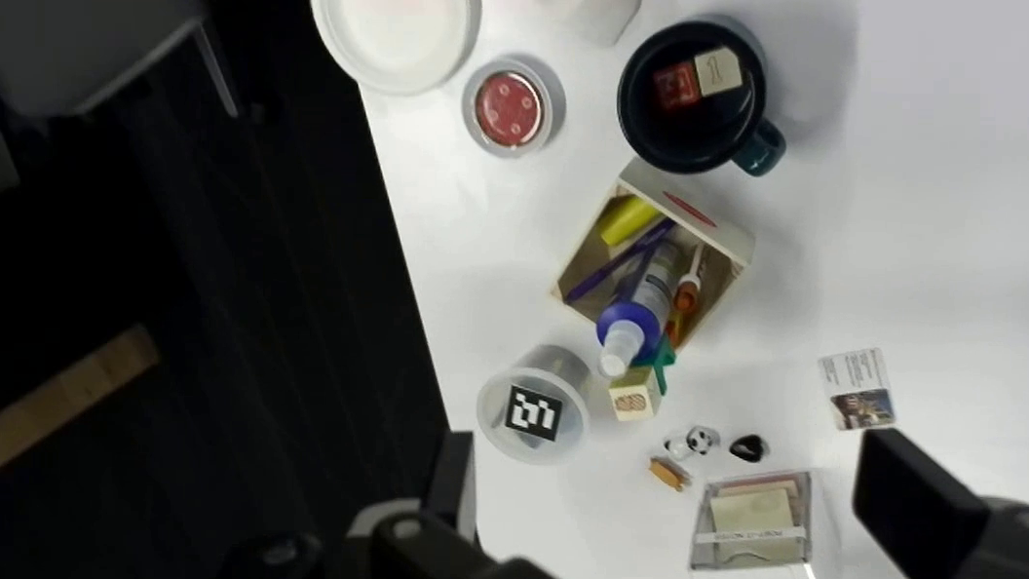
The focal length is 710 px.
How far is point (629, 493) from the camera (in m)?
0.823
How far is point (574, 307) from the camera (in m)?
0.651
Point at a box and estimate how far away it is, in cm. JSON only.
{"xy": [660, 188], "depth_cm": 59.8}
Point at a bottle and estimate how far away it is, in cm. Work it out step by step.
Location: (633, 315)
Opposite edges: (614, 297), (665, 322)
Apparent span = sqrt((665 - 614)^2 + (322 - 297)^2) = 57 px
True span ≈ 4.3 cm
Depth = focal length * true span / apparent span = 710 * 4.3 / 57 = 53.6 cm
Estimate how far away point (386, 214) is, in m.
1.634
